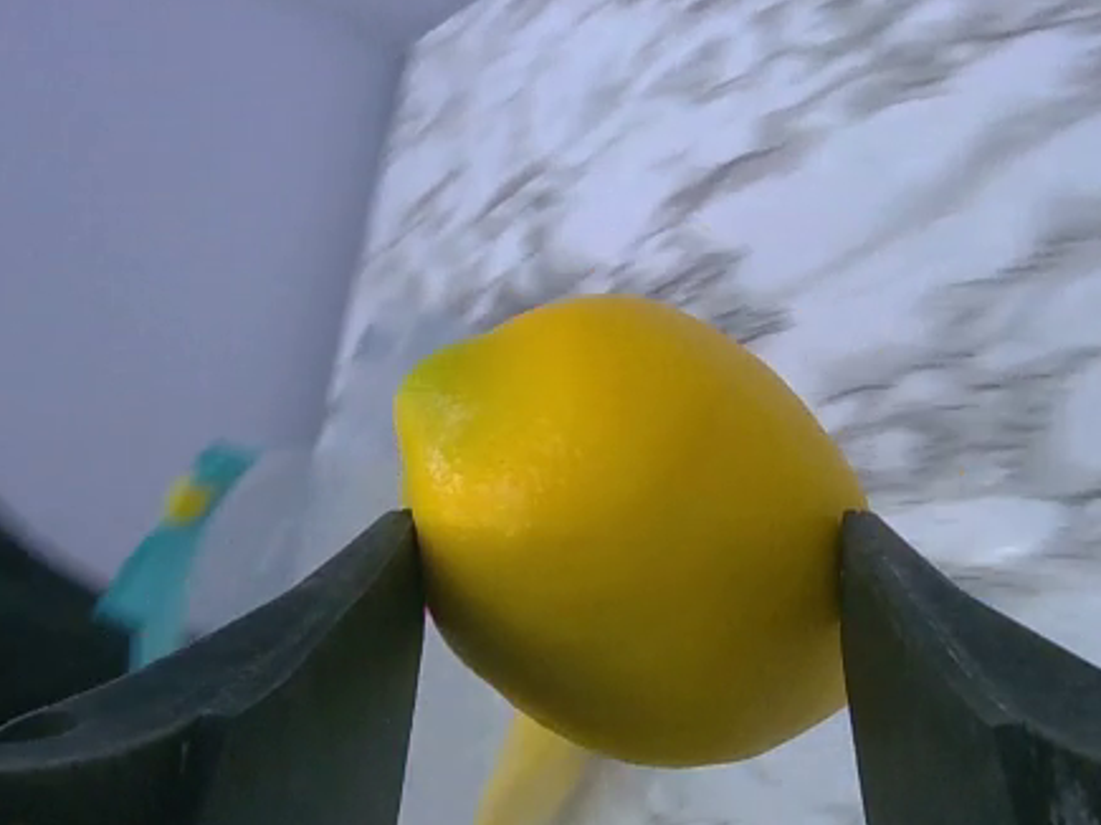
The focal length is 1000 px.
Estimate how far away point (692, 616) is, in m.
0.132
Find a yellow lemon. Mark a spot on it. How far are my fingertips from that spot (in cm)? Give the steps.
Where the fingertips would meet: pixel (641, 532), depth ≈ 14.9 cm
Yellow lemon: pixel (634, 497), depth ≈ 13.1 cm
Forward = object depth − fingertip depth = 13.1 − 14.9 = -1.8 cm
Right of the fingertips ≈ 0.0 cm
Down from the fingertips ≈ -0.7 cm
Total distance = √(forward² + right² + down²) = √((-1.8)² + 0.0² + (-0.7)²) = 1.9 cm
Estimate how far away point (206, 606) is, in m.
0.305
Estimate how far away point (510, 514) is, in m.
0.131
